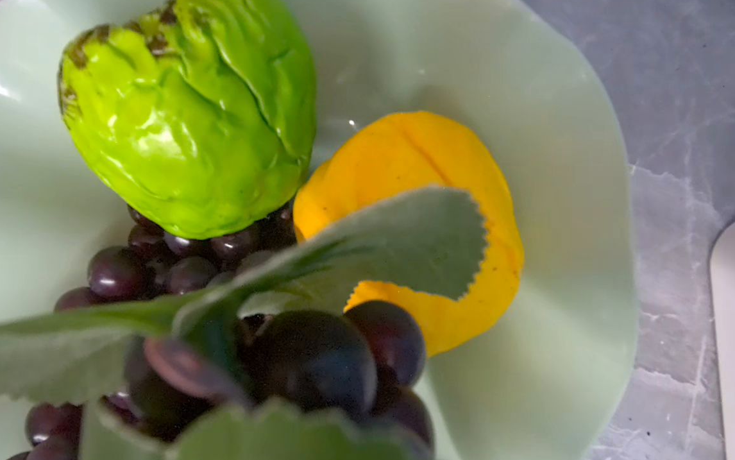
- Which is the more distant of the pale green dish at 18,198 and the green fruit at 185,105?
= pale green dish
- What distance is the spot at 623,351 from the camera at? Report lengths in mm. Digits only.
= 137
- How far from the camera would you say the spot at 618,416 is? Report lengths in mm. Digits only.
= 199
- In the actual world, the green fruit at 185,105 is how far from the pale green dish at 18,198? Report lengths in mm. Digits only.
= 82
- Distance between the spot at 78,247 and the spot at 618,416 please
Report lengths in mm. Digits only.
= 237
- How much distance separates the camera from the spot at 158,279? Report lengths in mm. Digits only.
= 150
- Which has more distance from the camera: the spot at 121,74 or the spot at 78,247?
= spot at 78,247
